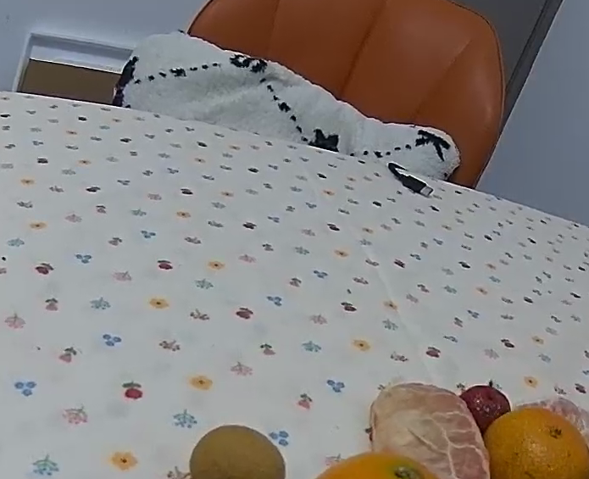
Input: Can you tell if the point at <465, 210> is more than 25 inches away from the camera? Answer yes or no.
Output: No.
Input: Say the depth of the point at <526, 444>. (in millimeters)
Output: About 191 millimeters from the camera.
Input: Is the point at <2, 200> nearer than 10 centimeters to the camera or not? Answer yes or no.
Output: No.
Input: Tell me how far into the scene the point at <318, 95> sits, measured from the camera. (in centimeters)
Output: That's 85.2 centimeters.
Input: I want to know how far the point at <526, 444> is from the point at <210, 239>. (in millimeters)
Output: The distance is about 186 millimeters.
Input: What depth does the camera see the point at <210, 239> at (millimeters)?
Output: 317 millimeters from the camera.
